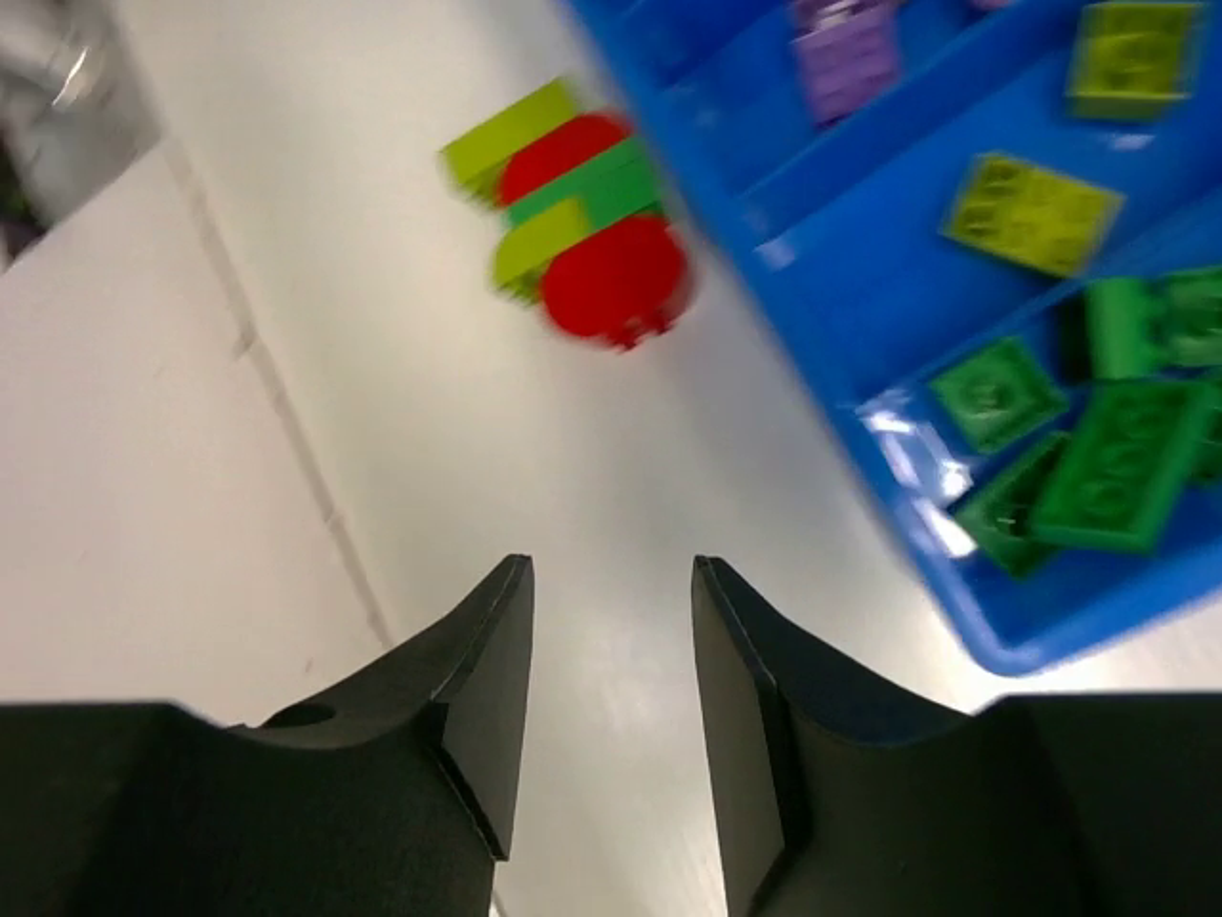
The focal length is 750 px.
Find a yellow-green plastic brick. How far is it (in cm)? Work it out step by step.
Pixel: (478, 157)
Opposite edges: (462, 186), (556, 81)
Size in the image = sqrt((556 - 462)**2 + (186 - 81)**2) = 141 px
True size ~ 5.8 cm
Depth = focal length * true size / size in the image = 750 * 5.8 / 141 = 30.9 cm
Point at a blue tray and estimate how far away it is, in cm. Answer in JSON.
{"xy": [825, 218], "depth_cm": 30.0}
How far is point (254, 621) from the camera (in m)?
0.379
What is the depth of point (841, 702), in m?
0.079
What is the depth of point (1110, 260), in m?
0.271
